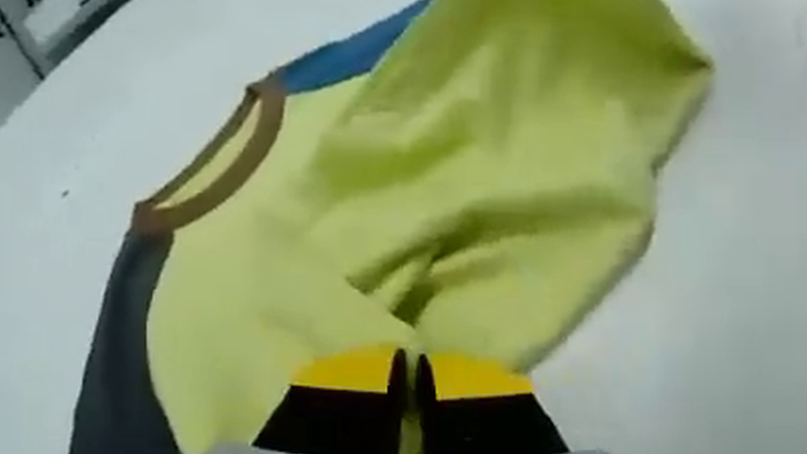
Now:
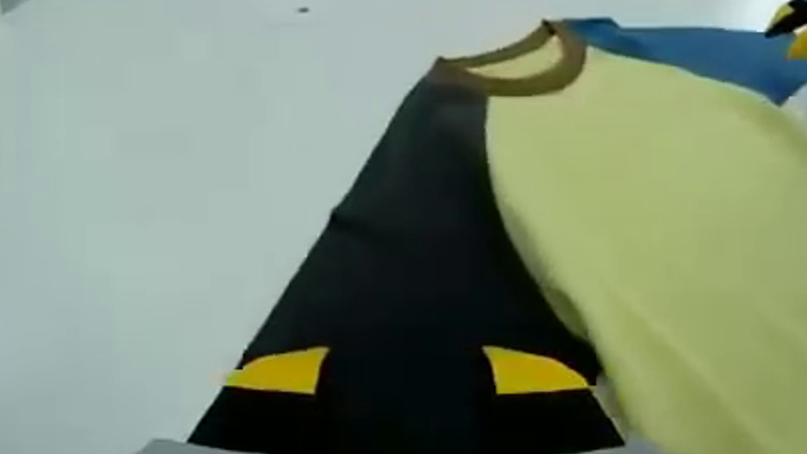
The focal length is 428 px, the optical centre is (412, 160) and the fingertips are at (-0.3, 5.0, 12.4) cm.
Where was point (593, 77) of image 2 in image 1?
[285, 137]
